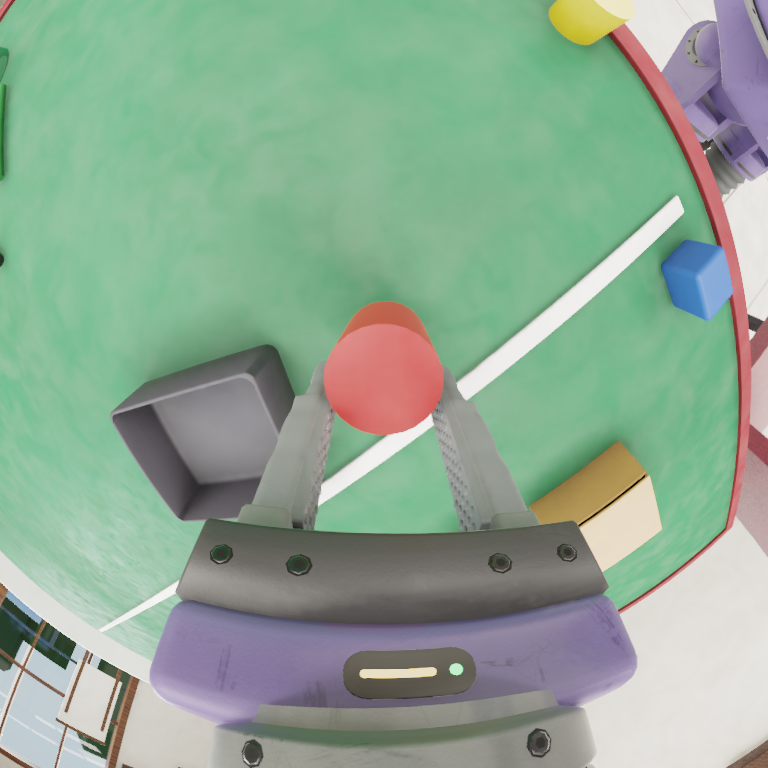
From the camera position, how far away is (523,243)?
186 millimetres

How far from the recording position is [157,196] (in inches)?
6.37

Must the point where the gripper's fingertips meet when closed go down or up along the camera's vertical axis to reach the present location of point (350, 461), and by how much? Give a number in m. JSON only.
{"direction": "down", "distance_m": 0.065}

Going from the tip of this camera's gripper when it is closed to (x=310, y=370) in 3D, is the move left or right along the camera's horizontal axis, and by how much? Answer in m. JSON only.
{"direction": "left", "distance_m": 0.050}

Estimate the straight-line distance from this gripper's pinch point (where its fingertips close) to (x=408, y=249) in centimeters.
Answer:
8.1

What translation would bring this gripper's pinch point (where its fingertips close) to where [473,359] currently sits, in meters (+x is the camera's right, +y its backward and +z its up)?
(0.061, -0.053, 0.013)

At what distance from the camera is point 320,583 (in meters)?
0.049

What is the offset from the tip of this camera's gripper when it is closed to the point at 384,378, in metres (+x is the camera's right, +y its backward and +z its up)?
(0.000, 0.047, -0.001)

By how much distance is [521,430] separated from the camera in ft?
0.818

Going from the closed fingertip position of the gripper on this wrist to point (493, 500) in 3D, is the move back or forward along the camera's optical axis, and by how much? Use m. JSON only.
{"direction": "back", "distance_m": 0.087}

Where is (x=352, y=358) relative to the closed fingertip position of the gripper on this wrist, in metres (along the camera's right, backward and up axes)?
(-0.011, 0.050, 0.006)

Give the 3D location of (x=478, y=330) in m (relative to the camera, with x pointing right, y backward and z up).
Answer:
(0.062, -0.212, 0.035)

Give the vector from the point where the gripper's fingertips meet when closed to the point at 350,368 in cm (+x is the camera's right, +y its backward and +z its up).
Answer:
(-1.2, 4.9, 0.2)

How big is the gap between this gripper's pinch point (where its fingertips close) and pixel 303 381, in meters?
0.080

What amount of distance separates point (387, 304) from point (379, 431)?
0.064m

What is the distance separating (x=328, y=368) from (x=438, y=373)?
0.131 ft

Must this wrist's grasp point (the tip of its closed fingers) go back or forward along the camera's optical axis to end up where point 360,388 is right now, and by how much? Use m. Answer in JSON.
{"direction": "back", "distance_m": 0.046}

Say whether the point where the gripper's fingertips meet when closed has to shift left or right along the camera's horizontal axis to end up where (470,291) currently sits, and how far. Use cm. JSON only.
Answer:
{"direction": "right", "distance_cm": 5.5}

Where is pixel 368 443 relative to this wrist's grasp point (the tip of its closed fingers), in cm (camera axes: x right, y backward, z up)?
(-1.1, -8.2, -4.8)

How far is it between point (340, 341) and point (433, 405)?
4.2 cm
